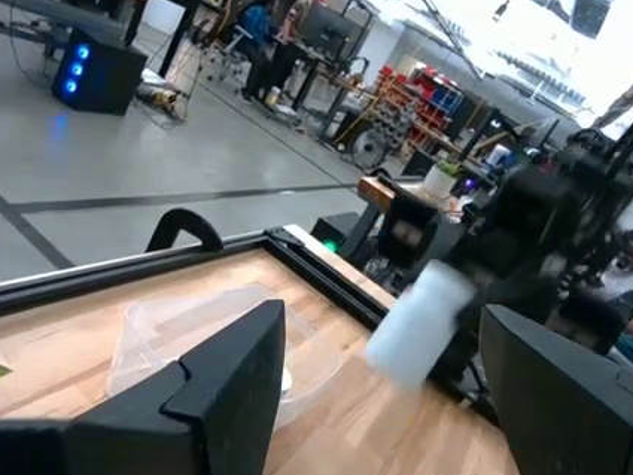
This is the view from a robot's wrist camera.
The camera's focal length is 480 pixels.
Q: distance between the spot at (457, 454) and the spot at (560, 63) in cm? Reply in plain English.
Close to 506.1 cm.
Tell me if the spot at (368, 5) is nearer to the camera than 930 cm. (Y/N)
Y.
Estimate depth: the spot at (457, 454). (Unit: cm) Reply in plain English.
61.5 cm or so.
